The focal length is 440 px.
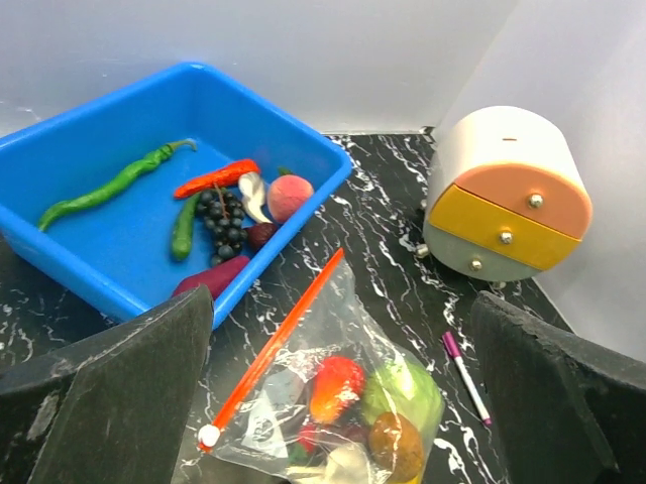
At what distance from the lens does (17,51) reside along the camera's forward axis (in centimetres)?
57.7

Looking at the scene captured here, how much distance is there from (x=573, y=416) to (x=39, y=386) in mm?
93

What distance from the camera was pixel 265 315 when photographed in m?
0.590

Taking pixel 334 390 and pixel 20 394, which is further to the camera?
pixel 334 390

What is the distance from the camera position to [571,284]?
0.803 m

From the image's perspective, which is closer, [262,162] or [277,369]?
[277,369]

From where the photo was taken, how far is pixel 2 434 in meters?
0.063

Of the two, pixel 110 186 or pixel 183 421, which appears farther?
pixel 110 186

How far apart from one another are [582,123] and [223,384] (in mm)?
732

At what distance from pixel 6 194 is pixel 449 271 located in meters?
0.637

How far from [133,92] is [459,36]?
0.624 m

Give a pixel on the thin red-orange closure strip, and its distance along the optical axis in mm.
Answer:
(273,348), 421 mm

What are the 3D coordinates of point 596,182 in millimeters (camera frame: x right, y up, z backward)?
(483, 106, -743)

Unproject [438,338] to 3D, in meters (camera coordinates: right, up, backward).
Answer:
(0.178, -0.148, -0.658)

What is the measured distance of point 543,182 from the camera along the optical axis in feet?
1.907

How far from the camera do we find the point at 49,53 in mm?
595

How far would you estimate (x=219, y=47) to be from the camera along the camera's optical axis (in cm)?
68.7

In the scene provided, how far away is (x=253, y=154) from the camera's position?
725 mm
